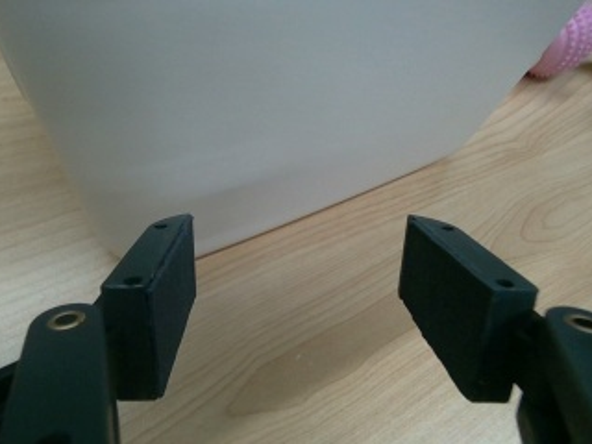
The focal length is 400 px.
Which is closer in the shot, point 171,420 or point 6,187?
point 171,420

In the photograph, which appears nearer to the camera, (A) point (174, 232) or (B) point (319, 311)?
(A) point (174, 232)

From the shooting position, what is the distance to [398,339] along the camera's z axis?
0.206 m

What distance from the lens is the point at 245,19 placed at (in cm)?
9.8

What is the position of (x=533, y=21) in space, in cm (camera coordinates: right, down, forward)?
(10.0, -8.5, 17.7)

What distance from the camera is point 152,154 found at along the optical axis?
12.2 centimetres

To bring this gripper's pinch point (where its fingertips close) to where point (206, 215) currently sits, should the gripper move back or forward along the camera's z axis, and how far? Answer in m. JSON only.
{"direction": "forward", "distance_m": 0.055}

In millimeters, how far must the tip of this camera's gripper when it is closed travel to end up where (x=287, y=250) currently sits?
106

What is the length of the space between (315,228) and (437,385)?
0.326 ft

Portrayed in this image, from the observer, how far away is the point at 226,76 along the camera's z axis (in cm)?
11.1

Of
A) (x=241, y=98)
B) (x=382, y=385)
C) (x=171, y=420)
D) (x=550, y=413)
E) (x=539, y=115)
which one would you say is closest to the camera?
(x=550, y=413)

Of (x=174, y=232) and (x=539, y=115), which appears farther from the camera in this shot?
(x=539, y=115)

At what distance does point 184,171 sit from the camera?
0.448 feet

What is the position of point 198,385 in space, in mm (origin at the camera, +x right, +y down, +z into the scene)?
(-43, 72, 174)

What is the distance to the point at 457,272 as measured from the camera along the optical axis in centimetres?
8.3

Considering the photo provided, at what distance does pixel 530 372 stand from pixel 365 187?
169 mm

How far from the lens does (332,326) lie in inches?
7.98

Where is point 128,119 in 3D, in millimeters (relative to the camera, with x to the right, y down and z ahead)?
(-46, -28, 107)

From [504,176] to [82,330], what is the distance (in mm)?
290

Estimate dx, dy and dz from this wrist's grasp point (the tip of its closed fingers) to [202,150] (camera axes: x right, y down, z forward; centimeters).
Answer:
(-3.1, -3.1, 1.9)

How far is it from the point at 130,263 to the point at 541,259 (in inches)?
9.96

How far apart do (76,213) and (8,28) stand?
136 mm

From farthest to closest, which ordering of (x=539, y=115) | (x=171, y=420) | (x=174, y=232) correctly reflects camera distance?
(x=539, y=115) > (x=171, y=420) > (x=174, y=232)

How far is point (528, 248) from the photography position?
0.842 feet

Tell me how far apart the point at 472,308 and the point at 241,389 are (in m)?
0.129

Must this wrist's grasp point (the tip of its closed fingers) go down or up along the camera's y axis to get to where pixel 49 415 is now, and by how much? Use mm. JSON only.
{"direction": "down", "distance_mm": 16}

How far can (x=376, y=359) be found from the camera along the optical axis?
7.81 inches
